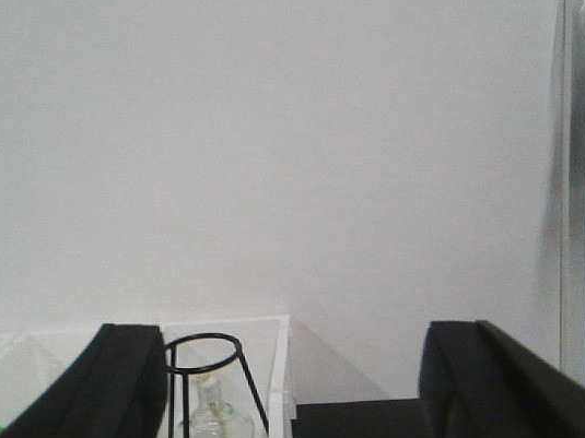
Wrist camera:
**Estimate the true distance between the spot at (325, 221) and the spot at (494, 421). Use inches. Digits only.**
21.2

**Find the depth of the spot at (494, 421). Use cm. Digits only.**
8.3

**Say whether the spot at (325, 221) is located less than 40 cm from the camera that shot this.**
no

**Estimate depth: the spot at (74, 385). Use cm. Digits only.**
8.6

